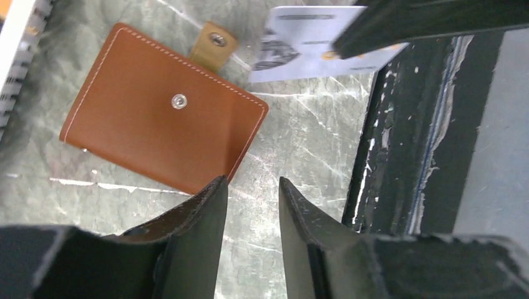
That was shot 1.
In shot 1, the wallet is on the left.
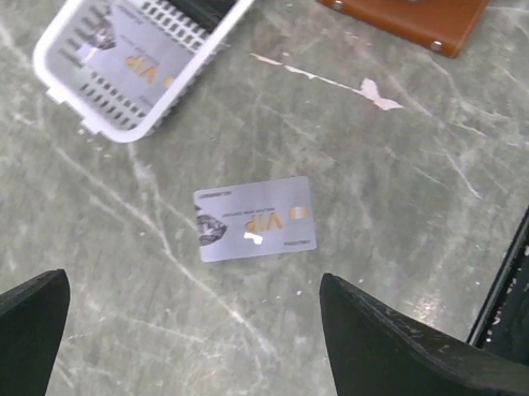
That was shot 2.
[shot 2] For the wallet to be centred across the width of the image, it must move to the left.
